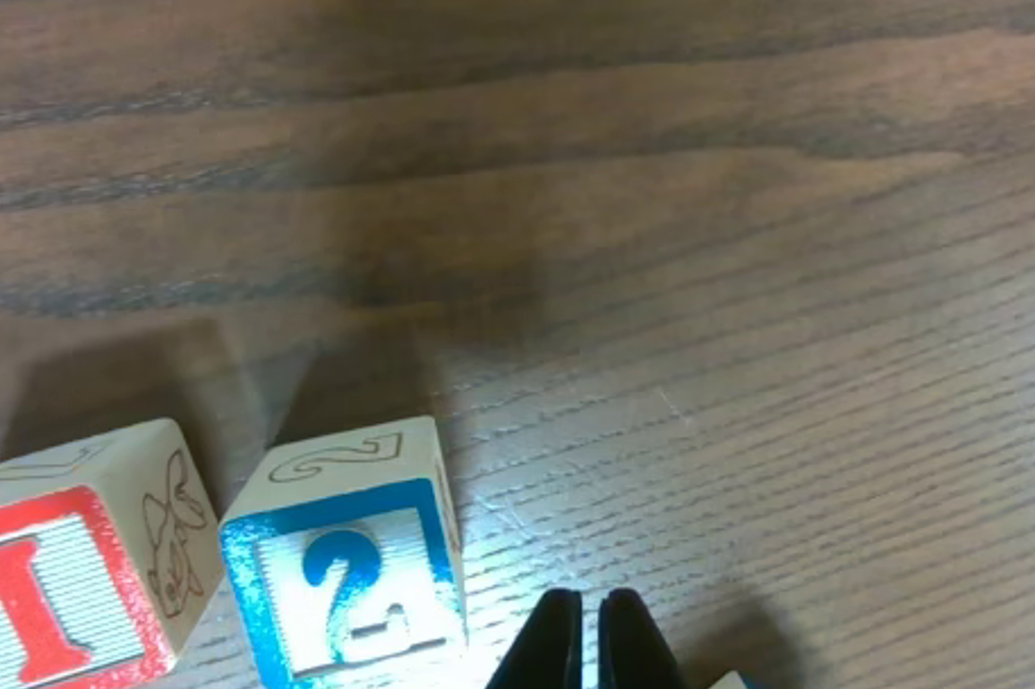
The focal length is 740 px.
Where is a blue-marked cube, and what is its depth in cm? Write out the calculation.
Position in the image: (340, 531)
Edge pixels: (234, 582), (455, 535)
Size in the image = √((455 − 234)² + (582 − 535)²) = 226 px
Actual size ≈ 3.0 cm
Distance = focal length × actual size / size in the image = 740 × 3.0 / 226 = 9.8 cm
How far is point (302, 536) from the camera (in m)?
0.100
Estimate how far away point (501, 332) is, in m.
0.130
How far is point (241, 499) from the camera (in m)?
0.104
